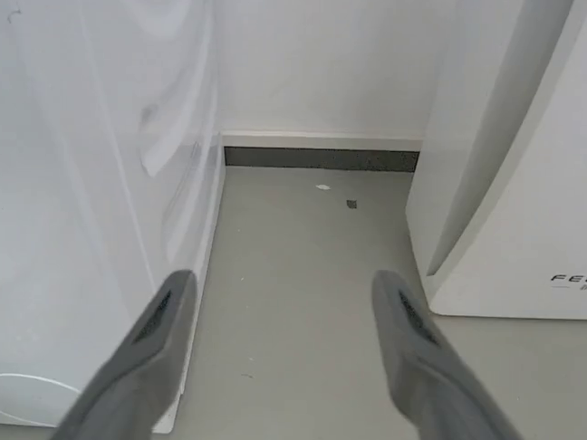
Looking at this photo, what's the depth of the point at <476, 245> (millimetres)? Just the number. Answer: 476
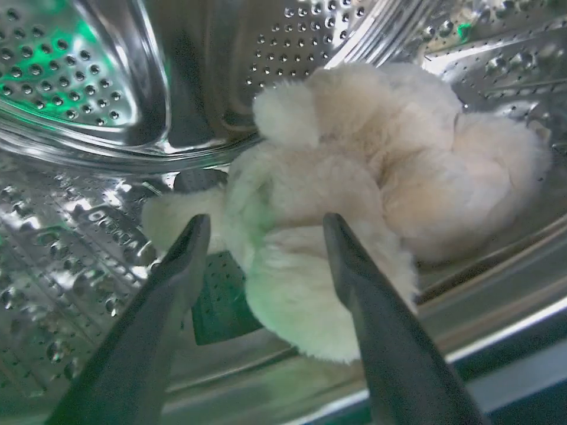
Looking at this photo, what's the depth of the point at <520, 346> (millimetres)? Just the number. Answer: 102
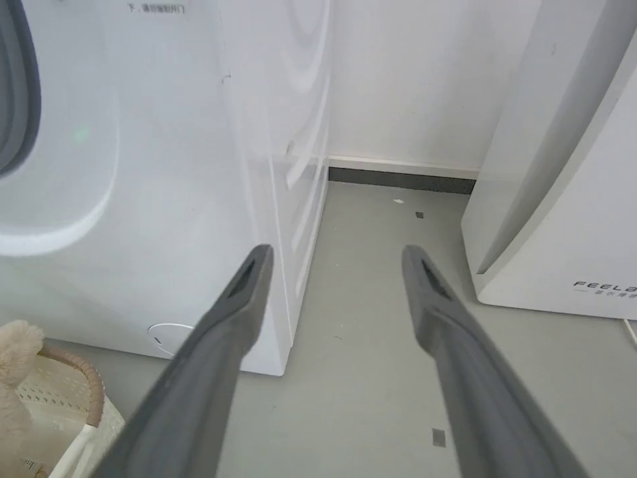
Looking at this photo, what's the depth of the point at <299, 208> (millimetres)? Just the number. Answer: 446
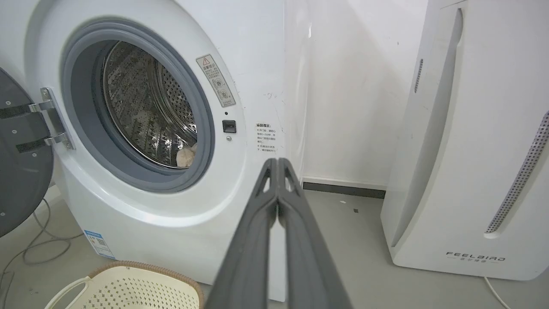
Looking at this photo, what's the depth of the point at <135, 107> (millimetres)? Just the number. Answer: 692
